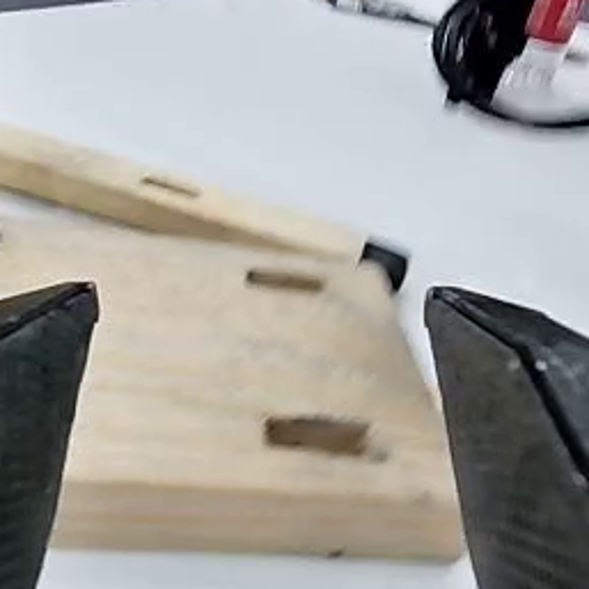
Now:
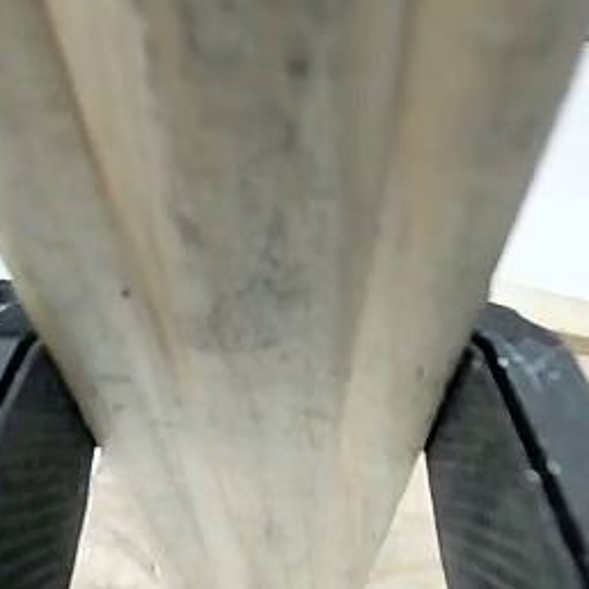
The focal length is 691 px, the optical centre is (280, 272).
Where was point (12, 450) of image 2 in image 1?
on the gripper
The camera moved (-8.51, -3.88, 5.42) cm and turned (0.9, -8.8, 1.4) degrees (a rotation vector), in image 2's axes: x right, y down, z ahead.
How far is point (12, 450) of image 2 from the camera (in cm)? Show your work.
Match in image 1: it moves with the camera, so can't triangulate
Depth ≈ 6.5 cm
